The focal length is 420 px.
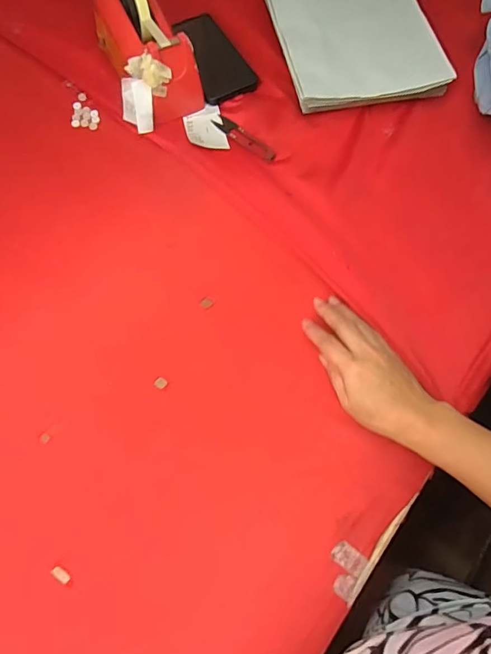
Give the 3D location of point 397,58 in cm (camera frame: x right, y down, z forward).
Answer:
(21.0, -37.1, 58.3)

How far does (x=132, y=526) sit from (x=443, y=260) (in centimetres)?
46.5

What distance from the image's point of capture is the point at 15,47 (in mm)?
609

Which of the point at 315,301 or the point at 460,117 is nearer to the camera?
the point at 315,301

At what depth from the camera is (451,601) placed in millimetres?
428

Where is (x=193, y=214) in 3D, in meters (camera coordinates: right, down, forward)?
(-0.064, -0.137, 0.516)

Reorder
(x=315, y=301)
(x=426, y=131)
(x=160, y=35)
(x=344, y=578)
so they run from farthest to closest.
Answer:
(x=426, y=131) > (x=160, y=35) > (x=315, y=301) > (x=344, y=578)

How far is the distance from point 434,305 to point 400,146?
23.3cm

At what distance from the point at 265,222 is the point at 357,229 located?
0.110m

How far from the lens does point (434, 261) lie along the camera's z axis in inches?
19.17

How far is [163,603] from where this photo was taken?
1.483 feet

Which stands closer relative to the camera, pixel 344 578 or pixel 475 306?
pixel 344 578

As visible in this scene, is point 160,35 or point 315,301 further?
point 160,35

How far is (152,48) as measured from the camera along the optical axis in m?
0.493

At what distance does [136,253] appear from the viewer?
1.671ft

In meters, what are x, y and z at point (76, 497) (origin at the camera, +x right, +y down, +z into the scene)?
(-0.179, 0.181, 0.450)

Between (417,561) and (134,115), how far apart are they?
4.120 ft

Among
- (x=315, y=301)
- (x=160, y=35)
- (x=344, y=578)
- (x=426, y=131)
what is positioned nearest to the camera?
(x=344, y=578)

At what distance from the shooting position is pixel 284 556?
49.4 centimetres

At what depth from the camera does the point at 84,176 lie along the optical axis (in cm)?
54.1

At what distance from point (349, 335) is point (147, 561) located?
330 millimetres

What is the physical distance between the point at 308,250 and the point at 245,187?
11.6cm

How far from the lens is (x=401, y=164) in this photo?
0.551 m
